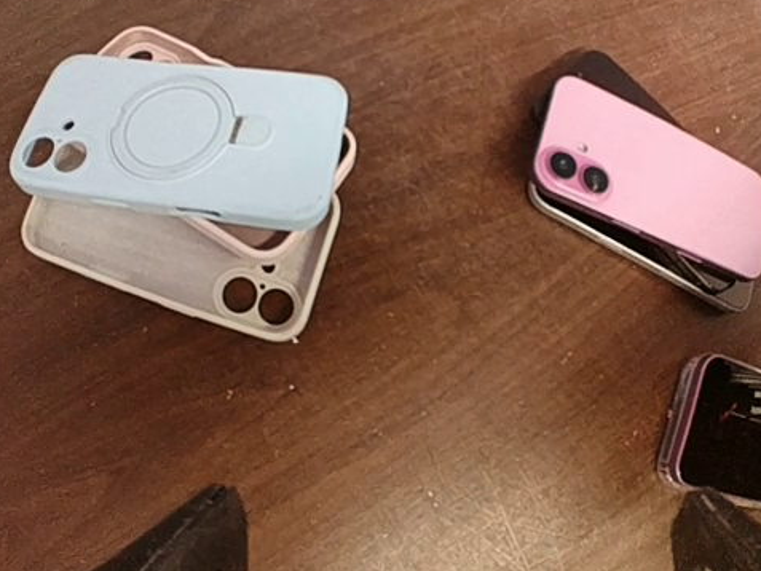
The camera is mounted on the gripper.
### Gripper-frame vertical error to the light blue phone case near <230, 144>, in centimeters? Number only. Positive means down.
-4.1

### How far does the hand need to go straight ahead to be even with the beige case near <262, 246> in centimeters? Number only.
14.7

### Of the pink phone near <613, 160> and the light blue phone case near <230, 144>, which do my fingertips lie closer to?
light blue phone case

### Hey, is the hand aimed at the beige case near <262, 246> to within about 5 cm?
no

